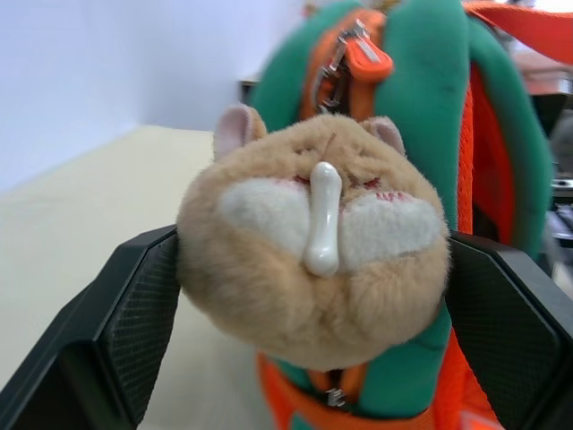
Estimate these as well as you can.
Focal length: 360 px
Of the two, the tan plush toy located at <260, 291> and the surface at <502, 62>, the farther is the surface at <502, 62>.
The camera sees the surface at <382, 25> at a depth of 121 millimetres.
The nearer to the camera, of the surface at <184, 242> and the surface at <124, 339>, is the surface at <124, 339>.
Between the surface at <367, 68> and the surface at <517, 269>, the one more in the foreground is the surface at <517, 269>.
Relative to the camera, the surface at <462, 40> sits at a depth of 105 millimetres.
